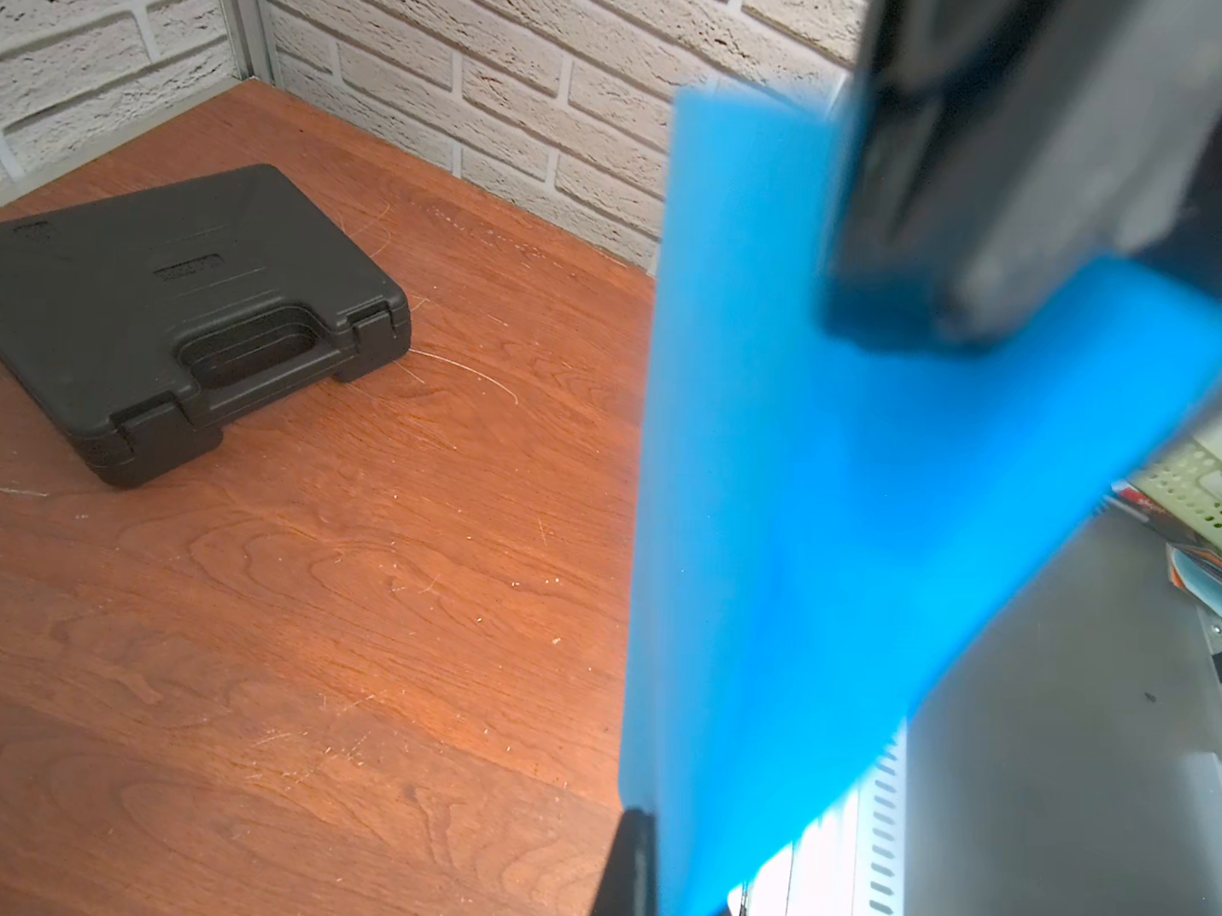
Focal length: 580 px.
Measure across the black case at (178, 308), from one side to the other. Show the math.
Real size ≈ 19.2 cm
Edges: (123, 195), (234, 422)
Size in the image = √((234 − 123)² + (422 − 195)²) = 253 px
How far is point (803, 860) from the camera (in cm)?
40.1
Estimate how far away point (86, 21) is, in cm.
50.9
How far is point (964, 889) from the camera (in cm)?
42.9
